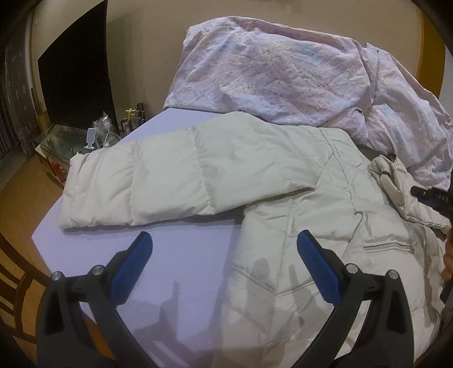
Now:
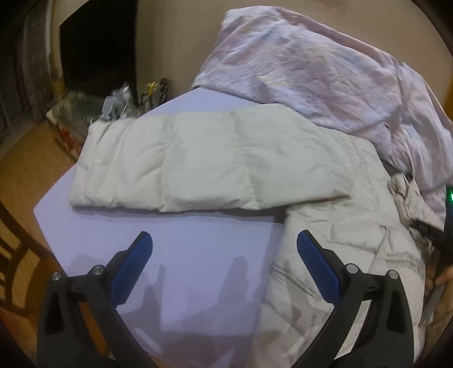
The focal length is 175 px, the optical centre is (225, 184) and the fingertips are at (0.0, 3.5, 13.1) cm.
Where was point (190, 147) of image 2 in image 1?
[153, 166]
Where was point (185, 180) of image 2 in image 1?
[149, 196]
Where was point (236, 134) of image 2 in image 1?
[196, 148]
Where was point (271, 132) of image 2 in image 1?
[226, 140]
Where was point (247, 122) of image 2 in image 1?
[204, 135]
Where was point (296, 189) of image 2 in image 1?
[249, 190]
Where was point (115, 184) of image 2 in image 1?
[92, 206]
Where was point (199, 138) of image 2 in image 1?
[161, 157]
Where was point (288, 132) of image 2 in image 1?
[243, 137]
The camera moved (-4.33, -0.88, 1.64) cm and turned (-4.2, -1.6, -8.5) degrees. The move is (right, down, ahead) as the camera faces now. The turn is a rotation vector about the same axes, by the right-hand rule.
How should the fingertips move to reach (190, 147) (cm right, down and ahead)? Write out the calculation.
Same point in image 1: (153, 166)
Lens distortion: too large to triangulate
Estimated depth ≈ 20.4 cm
Right of the camera ≈ -4.2 cm
Down from the camera ≈ -4.5 cm
From the fingertips = (right, down, depth) − fingertips = (-4.2, -4.5, 20.4) − (0.0, 3.5, 13.1) = (-4.2, -8.0, 7.3) cm
Between the fingers? no
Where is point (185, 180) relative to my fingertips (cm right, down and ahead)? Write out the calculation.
Same point in image 1: (149, 196)
Lens distortion: too large to triangulate
Estimated depth ≈ 17.4 cm
Right of the camera = (x − centre x) × depth / focal length = (185 − 225) × 17.4 / 175 = -4.0 cm
Down from the camera = (y − centre y) × depth / focal length = (180 − 184) × 17.4 / 175 = -0.4 cm
From the fingertips = (right, down, depth) − fingertips = (-4.0, -0.4, 17.4) − (0.0, 3.5, 13.1) = (-4.0, -3.9, 4.3) cm
Between the fingers? no
